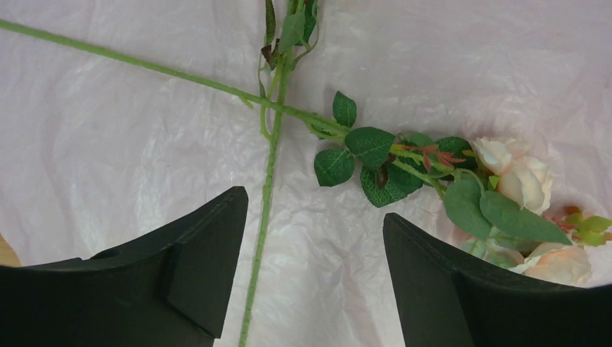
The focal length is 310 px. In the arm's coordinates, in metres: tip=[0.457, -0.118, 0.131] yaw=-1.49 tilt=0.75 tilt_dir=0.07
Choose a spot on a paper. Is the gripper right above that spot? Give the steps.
Paper: pixel (128, 142)
Going straight down, the gripper lands at: (311, 182)
Offset right in the picture ≈ -0.150 m
Offset up in the picture ≈ 0.031 m
Picture right, in the arm's axes = (cos(yaw), sin(yaw)) = (cos(-1.49), sin(-1.49)) = (0.081, -0.997)
Picture up, in the arm's axes = (-sin(yaw), cos(yaw)) = (0.997, 0.081)
Move = offset right × picture right + offset up × picture up = -0.150 × (0.081, -0.997) + 0.031 × (0.997, 0.081) = (0.019, 0.152) m
New position = tip + move = (0.457, -0.118) + (0.019, 0.152) = (0.476, 0.034) m
Length of the move = √(0.019² + 0.152²) = 0.153 m
Lined up (within 0.02 m)? 0.153 ≥ 0.02, so no
